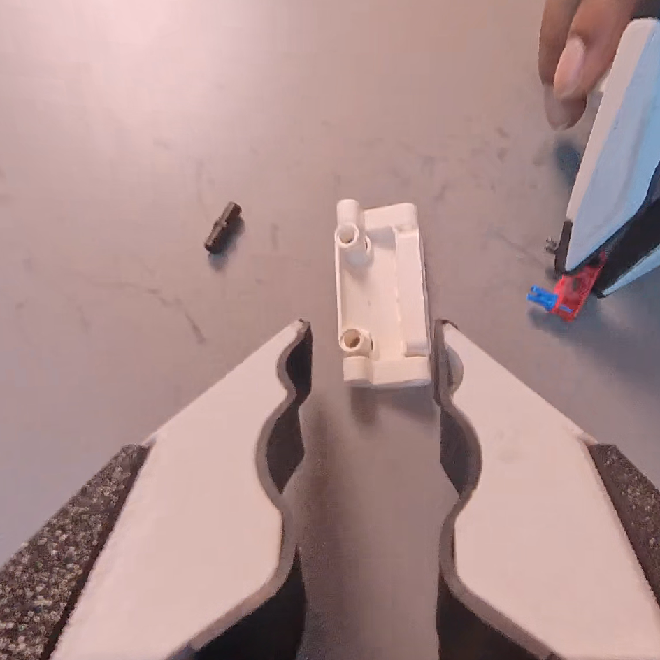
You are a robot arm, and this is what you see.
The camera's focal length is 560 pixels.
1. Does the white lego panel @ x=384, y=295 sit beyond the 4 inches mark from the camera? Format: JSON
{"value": true}
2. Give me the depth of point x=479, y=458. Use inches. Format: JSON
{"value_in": 3.6}
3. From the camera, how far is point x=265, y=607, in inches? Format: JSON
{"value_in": 2.6}
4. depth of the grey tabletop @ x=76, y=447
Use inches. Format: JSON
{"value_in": 6.0}
